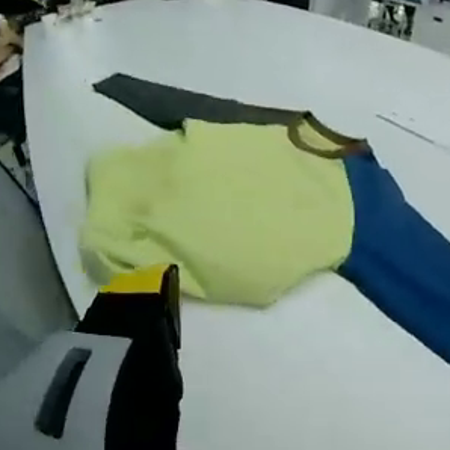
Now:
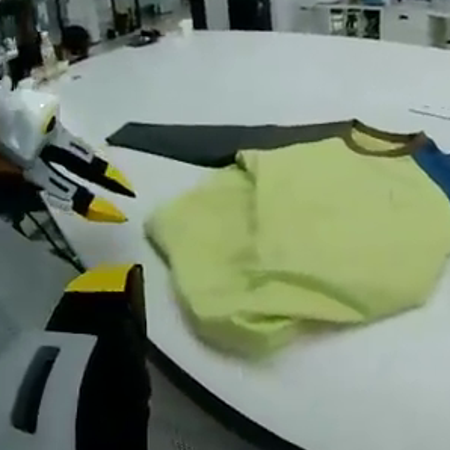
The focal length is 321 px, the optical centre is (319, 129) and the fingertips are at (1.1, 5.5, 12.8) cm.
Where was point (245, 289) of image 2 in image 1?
[128, 238]
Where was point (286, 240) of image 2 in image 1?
[176, 207]
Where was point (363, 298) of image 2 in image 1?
[211, 278]
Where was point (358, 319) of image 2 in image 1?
[200, 295]
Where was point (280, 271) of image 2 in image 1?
[158, 231]
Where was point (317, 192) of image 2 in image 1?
[230, 172]
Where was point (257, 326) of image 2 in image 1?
[114, 267]
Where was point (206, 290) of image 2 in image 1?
[100, 228]
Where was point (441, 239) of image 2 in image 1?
[324, 251]
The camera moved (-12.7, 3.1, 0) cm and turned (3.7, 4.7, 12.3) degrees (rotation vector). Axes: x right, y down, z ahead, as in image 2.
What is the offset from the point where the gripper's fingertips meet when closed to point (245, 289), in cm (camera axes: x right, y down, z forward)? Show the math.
Match in image 1: (128, 238)
Lens distortion: too large to triangulate
Depth by eye ≈ 25.1 cm
Right of the camera ≈ -6.5 cm
Down from the camera ≈ 14.0 cm
From the fingertips = (right, down, depth) - fingertips = (-6.5, 14.0, 25.1) - (1.1, 5.5, 12.8) = (-7.6, 8.5, 12.3) cm
Between the fingers? no
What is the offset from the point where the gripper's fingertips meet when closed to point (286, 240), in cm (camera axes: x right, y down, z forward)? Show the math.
Match in image 1: (176, 207)
Lens distortion: too large to triangulate
Depth by eye ≈ 30.3 cm
Right of the camera ≈ -3.3 cm
Down from the camera ≈ 11.0 cm
From the fingertips = (right, down, depth) - fingertips = (-3.3, 11.0, 30.3) - (1.1, 5.5, 12.8) = (-4.4, 5.5, 17.5) cm
Between the fingers? no
